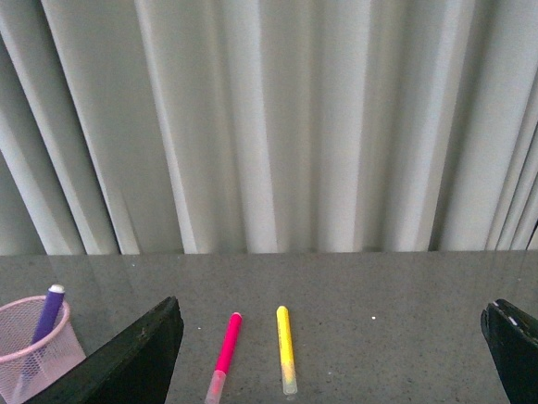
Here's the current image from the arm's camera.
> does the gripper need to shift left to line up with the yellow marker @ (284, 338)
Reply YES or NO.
YES
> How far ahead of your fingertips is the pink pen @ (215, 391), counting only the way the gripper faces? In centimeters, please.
19 cm
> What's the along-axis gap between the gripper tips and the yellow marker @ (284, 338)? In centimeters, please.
26 cm
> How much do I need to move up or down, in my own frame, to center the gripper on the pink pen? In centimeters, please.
down 29 cm
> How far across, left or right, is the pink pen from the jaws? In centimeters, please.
left 10 cm
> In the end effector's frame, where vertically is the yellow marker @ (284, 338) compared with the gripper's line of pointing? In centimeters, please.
down 29 cm
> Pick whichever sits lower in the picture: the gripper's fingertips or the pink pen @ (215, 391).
the pink pen @ (215, 391)
